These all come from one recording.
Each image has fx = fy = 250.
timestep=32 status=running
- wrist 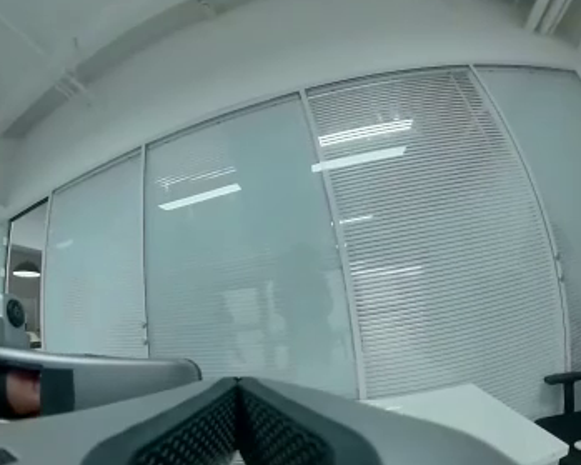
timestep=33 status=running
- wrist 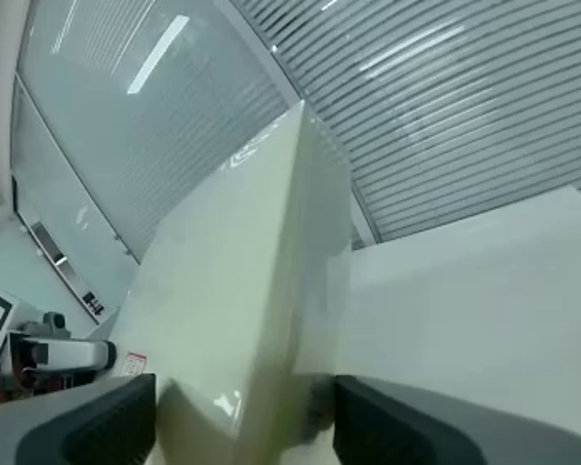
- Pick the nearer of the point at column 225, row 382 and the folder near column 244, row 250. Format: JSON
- {"answer": "point at column 225, row 382"}
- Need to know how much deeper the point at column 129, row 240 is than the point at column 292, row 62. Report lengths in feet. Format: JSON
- {"answer_ft": 1.8}
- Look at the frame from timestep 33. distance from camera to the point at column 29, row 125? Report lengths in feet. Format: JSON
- {"answer_ft": 3.0}
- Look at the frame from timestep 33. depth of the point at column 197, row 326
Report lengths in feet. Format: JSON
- {"answer_ft": 0.3}
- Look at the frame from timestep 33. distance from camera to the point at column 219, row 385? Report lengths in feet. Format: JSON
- {"answer_ft": 0.3}
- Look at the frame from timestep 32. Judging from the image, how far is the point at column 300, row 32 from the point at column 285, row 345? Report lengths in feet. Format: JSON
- {"answer_ft": 6.3}
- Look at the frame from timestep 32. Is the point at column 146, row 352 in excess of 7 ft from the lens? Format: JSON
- {"answer": false}
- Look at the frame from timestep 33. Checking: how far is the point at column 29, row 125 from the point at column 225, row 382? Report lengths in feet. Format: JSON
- {"answer_ft": 6.0}
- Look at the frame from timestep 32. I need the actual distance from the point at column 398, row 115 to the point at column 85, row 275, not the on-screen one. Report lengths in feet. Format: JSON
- {"answer_ft": 6.9}
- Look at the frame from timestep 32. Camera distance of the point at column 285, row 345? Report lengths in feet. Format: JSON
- {"answer_ft": 3.5}
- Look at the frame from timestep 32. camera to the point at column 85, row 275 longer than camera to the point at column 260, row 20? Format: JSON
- {"answer": false}
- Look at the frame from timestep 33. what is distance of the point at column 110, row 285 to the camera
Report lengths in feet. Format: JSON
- {"answer_ft": 4.6}
